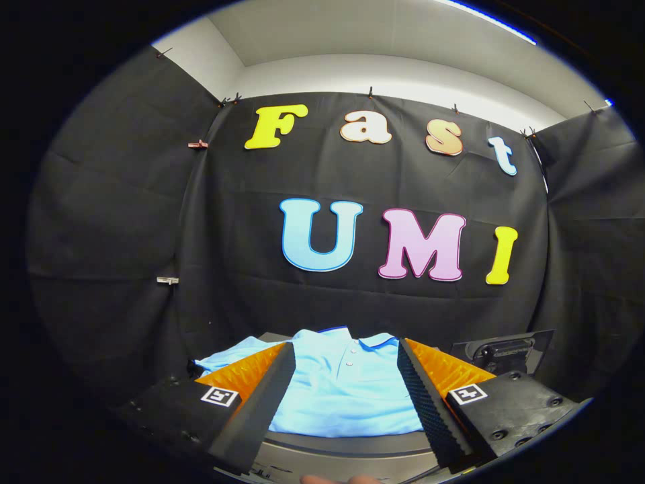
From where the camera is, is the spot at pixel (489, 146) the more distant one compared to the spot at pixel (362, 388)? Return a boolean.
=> True
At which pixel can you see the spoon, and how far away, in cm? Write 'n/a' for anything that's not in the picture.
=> n/a
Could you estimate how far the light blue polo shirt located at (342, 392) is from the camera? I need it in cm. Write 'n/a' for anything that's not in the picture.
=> Approximately 18.8 cm.
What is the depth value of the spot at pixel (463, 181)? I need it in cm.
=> Close to 82.4 cm.
